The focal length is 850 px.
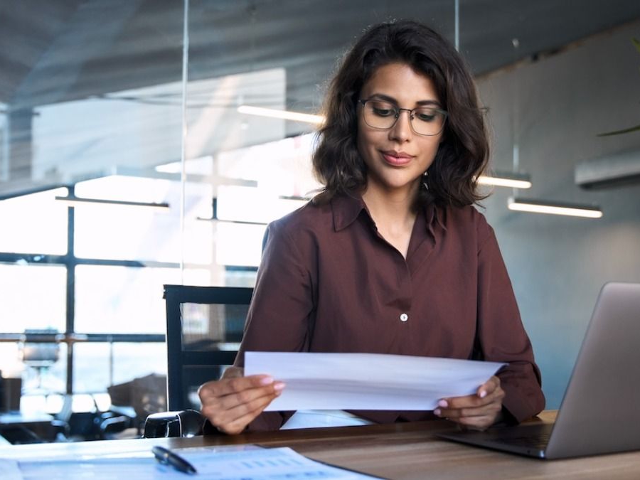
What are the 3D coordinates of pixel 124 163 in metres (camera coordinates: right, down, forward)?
(-0.90, -0.35, 3.96)

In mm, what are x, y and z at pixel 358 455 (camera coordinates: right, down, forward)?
(50, 285, 1131)

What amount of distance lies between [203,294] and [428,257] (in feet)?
2.20

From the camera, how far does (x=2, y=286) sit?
12.0 ft

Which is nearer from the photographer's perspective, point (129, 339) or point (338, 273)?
point (338, 273)

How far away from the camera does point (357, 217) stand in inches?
71.0

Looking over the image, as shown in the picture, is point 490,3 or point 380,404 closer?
point 380,404

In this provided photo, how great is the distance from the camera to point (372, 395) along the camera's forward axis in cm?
126

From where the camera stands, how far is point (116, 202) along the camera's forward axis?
393 cm

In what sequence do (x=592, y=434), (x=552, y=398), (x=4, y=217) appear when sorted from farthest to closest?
(x=552, y=398)
(x=4, y=217)
(x=592, y=434)

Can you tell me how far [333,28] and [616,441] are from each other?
3.80 m

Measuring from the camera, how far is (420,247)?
181 centimetres

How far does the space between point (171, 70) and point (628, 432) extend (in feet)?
11.1

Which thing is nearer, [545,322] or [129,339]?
[129,339]

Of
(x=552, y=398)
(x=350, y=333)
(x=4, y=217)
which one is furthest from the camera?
(x=552, y=398)

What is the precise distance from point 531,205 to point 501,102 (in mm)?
674

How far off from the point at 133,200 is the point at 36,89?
25.1 inches

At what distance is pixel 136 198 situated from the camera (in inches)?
157

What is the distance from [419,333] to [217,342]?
2.13 ft

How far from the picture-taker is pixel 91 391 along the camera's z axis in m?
3.86

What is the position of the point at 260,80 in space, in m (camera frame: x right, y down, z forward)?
(-0.30, -0.81, 4.33)

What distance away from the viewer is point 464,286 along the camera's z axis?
1.80 meters

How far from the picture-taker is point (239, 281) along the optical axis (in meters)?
4.20
